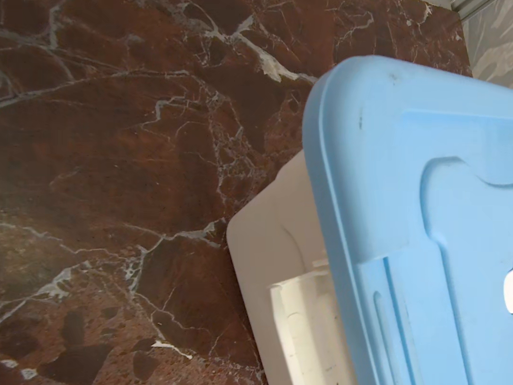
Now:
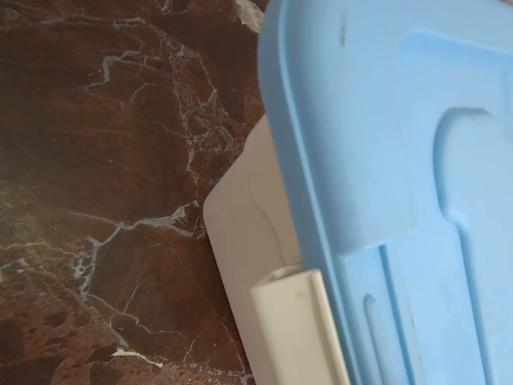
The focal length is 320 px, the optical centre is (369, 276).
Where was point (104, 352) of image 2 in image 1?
[145, 343]
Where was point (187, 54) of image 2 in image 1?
[220, 98]
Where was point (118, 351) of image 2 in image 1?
[157, 343]
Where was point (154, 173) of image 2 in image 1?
[191, 194]
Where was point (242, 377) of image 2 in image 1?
[257, 372]
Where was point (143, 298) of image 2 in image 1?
[178, 298]
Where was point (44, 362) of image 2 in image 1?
[99, 348]
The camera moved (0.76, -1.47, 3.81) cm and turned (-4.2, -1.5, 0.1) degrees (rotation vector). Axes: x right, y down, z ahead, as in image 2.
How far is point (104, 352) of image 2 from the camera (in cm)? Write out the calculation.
Same point in image 1: (145, 343)
Lens distortion: small
With the camera's turn undone = (145, 343) rotated by (4.2, 1.5, -0.1) degrees = (160, 318)
Disparity in x = 160 - 104 = 56 px
Pixels from centre = 160 - 369 = -209 px
Depth = (focal length * move right - pixels from centre * move ahead) / disparity = (320 * 0.76 - (-209) * 3.81) / 56 = (243.2 - (-796.29)) / 56 = 1039.49 / 56 = 18.6 cm
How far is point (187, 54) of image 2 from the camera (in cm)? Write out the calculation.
Same point in image 1: (220, 98)
Lens distortion: small, but non-square pixels can throw off triangulation
Depth ~ 21.6 cm
